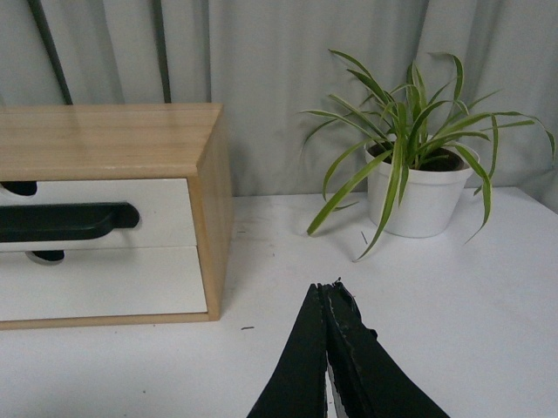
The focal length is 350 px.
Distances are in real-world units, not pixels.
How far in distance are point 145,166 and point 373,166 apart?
1.100ft

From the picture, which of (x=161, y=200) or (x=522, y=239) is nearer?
(x=161, y=200)

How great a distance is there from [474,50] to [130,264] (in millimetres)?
620

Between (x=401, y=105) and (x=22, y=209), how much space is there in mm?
514

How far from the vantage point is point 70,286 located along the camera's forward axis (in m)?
0.387

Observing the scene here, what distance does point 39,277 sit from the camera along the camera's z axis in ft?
1.237

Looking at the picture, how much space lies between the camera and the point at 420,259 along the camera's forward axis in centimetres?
53.2

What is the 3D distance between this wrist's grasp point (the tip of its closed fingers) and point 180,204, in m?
0.261

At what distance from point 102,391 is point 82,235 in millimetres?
168

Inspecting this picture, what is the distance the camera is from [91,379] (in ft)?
1.201

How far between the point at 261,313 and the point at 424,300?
0.217 metres

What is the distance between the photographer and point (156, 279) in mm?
388

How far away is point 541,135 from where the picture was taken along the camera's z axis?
25.62 inches

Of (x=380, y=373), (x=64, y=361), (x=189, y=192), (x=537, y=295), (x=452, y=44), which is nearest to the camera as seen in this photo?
(x=380, y=373)

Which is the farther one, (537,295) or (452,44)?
(452,44)

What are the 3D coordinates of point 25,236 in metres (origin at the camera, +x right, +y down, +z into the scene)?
(-0.232, 0.021, 0.315)

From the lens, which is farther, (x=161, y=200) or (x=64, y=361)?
(x=64, y=361)

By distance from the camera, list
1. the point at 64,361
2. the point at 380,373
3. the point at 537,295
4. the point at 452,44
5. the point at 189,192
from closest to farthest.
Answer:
the point at 380,373 → the point at 189,192 → the point at 64,361 → the point at 537,295 → the point at 452,44

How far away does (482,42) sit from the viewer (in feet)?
1.853

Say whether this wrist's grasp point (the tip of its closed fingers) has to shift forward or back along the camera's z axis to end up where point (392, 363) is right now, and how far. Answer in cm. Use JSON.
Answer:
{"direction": "back", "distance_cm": 3.1}

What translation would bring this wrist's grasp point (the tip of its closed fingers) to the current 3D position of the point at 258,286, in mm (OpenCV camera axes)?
(-37, 80, 387)

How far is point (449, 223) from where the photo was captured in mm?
616

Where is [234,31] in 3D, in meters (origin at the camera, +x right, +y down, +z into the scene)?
(-0.070, -0.282, 0.535)

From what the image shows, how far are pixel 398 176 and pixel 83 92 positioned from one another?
51.2 cm

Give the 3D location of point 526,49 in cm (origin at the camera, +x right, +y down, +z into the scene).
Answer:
(39.8, -26.5, 55.4)

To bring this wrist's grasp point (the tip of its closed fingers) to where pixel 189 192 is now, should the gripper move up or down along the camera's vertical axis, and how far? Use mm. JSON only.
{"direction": "up", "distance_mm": 42}

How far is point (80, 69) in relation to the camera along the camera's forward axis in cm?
53.9
